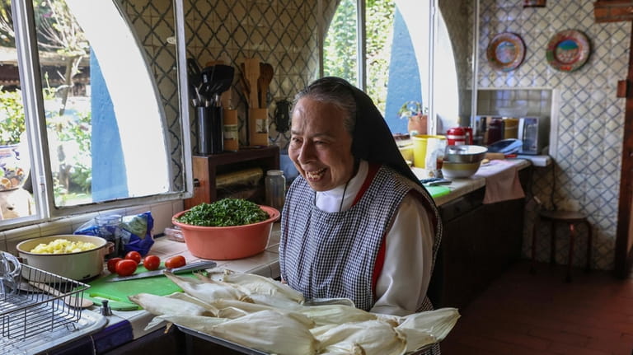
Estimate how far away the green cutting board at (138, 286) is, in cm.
174.3
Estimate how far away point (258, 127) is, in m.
2.77
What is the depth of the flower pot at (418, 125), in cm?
442.6
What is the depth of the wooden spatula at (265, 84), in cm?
281.2
